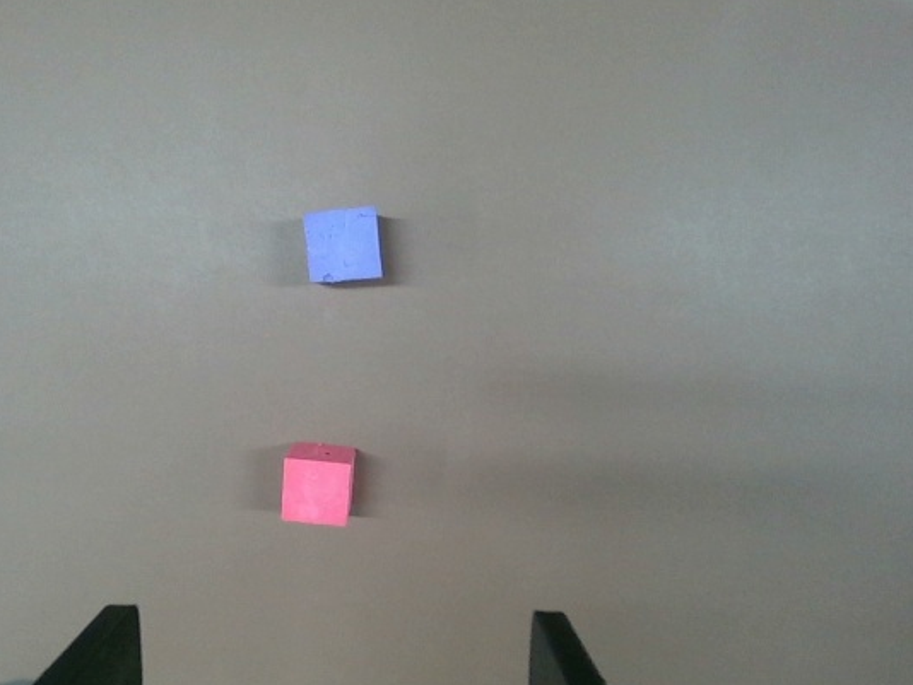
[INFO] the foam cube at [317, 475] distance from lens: 23.3 inches
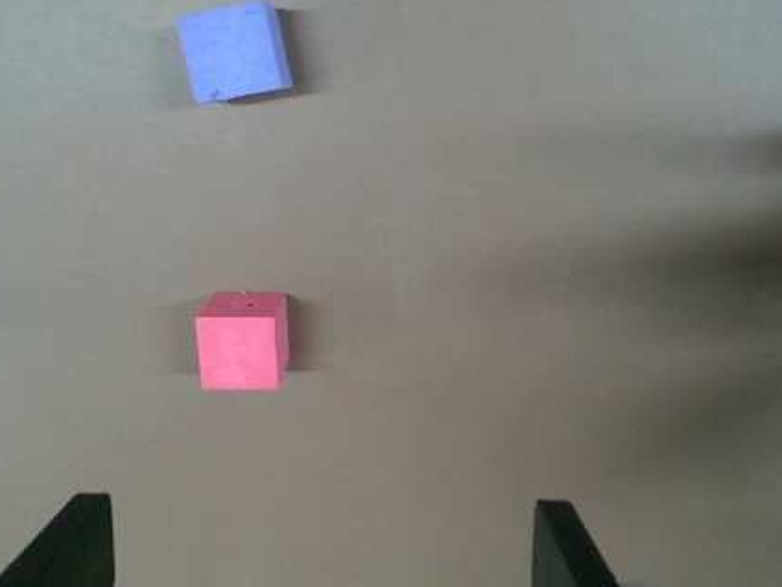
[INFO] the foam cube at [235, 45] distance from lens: 18.9 inches
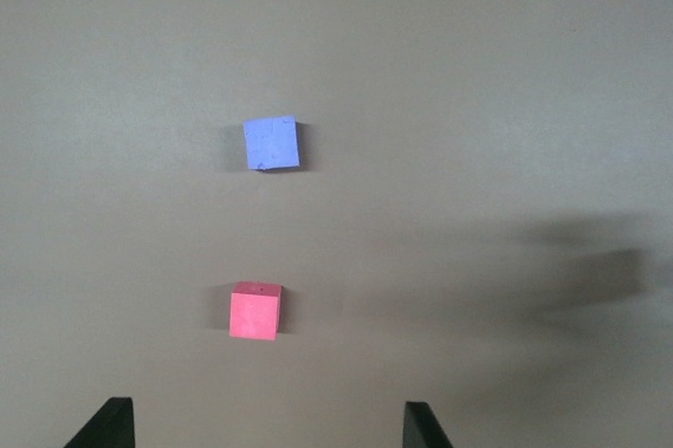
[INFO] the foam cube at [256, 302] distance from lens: 23.0 inches
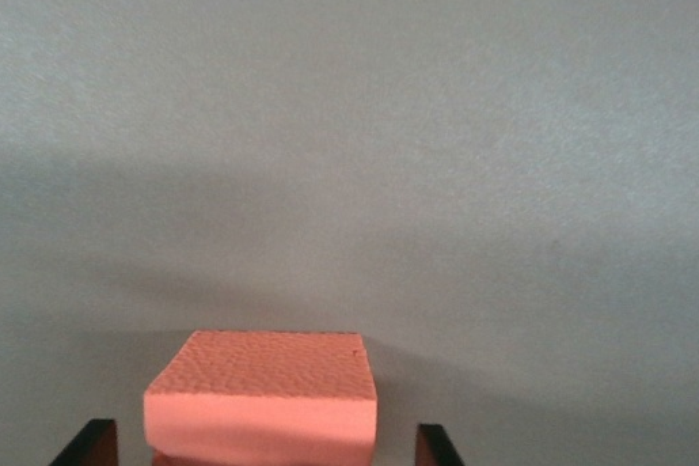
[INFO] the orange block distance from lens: 5.1 inches
